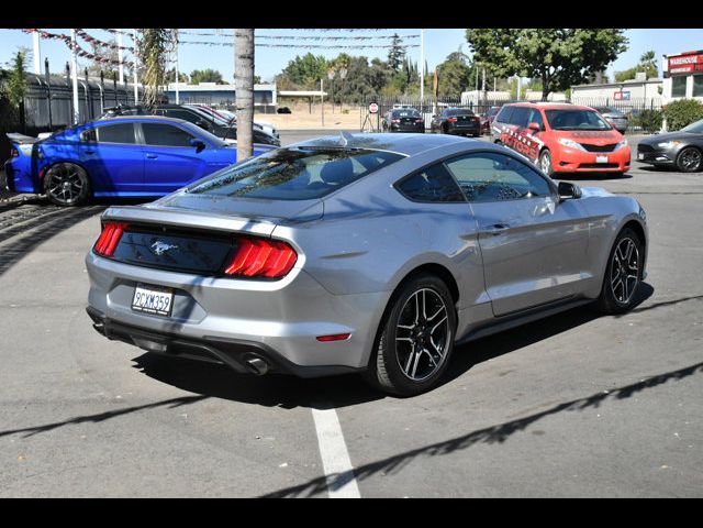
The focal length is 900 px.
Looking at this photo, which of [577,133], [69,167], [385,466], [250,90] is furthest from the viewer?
[577,133]

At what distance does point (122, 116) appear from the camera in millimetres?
15414

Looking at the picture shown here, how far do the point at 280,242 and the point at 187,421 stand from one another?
1135 mm

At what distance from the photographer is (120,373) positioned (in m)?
5.83

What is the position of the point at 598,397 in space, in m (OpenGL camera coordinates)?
(1.47, -0.79, -5.33)

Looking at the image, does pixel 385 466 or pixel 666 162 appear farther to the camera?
pixel 666 162

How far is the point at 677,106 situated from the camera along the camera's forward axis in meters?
40.5

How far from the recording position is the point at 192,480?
4.13 metres

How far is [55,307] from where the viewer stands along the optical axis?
7.71 m

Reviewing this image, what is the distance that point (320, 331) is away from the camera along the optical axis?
4.81 m

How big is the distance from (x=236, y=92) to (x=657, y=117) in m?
36.6

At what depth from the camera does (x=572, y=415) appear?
5023mm

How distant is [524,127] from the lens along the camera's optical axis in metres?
20.8

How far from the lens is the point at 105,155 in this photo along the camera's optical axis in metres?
14.8

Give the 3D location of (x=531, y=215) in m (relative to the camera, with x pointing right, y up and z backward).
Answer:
(1.26, 0.34, -6.29)

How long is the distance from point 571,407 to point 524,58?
51739 millimetres

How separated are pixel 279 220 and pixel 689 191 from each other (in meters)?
14.5

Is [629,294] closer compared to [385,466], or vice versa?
[385,466]

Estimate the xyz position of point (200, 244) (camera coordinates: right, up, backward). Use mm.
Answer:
(-839, 107, -4973)

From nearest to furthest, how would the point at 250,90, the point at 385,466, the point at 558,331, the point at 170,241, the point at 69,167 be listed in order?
the point at 385,466
the point at 170,241
the point at 558,331
the point at 250,90
the point at 69,167

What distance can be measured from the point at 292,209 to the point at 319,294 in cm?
56

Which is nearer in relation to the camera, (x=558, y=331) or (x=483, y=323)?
(x=483, y=323)

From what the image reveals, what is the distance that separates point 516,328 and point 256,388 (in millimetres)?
2442
